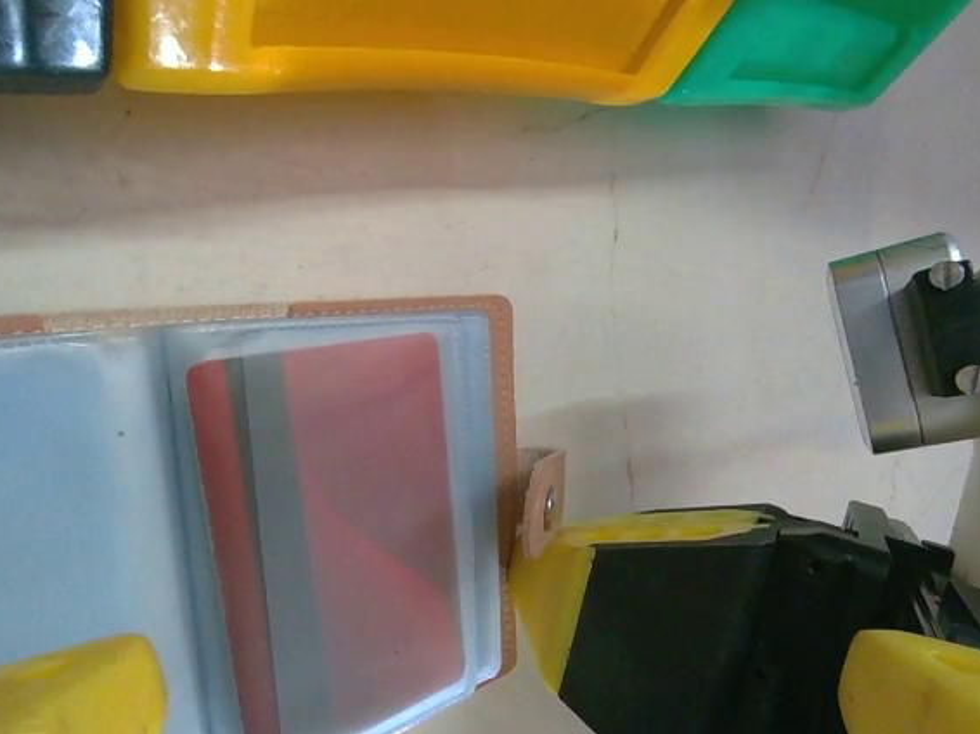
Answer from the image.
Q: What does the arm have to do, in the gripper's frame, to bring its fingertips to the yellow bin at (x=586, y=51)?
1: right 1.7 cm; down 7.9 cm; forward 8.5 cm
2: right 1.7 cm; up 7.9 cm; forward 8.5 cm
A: 2: right 1.7 cm; up 7.9 cm; forward 8.5 cm
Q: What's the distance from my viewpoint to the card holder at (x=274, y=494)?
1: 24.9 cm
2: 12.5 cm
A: 2: 12.5 cm
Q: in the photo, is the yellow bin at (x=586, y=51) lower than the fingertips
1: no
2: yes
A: 1: no
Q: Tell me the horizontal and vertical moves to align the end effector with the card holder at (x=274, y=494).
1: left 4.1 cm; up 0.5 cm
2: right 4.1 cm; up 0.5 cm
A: 1: left 4.1 cm; up 0.5 cm
